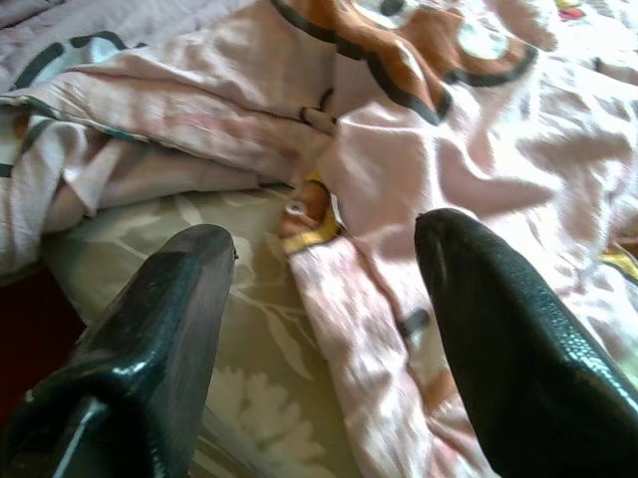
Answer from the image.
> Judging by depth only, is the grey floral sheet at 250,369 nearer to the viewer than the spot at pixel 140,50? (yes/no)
yes
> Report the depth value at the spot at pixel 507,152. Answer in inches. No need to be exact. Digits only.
11
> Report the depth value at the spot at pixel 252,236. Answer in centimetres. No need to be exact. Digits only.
29
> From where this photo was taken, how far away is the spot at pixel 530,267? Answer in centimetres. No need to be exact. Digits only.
7
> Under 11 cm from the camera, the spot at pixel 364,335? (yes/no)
no
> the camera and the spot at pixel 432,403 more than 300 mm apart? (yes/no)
no
